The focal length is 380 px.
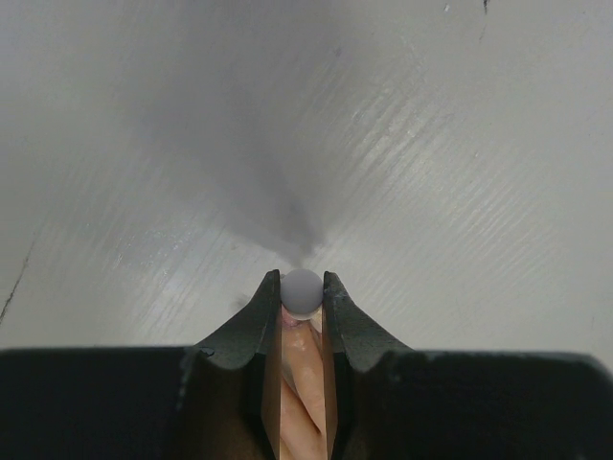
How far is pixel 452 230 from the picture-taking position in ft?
0.530

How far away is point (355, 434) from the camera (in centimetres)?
6.0

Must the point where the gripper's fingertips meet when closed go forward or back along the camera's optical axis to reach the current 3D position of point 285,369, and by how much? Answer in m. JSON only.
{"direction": "forward", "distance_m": 0.025}

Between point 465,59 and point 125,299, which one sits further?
point 125,299

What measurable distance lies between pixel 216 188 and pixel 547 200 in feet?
0.450

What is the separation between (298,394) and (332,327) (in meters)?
0.102

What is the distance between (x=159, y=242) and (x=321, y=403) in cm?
10.4

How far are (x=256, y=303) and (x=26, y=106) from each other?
0.332 ft

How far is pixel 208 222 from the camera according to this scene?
15.0 cm

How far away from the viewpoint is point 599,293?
18.8cm

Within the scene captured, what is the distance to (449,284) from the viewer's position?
0.177 metres

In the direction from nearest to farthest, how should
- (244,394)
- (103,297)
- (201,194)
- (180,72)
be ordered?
1. (244,394)
2. (180,72)
3. (201,194)
4. (103,297)

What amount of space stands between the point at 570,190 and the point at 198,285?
164 millimetres

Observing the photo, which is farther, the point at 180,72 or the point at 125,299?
the point at 125,299

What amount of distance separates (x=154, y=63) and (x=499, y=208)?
0.468 ft

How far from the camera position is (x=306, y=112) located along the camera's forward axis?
0.132 m

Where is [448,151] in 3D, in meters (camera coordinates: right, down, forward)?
(0.054, -0.032, 0.143)

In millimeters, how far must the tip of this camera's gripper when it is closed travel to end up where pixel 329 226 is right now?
24

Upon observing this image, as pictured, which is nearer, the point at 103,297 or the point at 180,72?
the point at 180,72

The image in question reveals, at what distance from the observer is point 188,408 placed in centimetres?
3.4

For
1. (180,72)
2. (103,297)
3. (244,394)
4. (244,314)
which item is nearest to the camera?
(244,394)

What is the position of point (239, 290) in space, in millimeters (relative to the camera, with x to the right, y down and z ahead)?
(-30, 24, 168)

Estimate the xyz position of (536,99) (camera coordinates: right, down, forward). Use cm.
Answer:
(8.4, -5.0, 13.6)

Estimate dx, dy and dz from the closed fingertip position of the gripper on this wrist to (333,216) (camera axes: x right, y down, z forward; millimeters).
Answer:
(12, -25, 4)

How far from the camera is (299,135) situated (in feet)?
0.446

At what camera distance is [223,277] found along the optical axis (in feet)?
0.538

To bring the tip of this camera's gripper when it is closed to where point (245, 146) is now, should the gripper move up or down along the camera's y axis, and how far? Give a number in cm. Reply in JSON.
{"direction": "up", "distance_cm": 5.0}
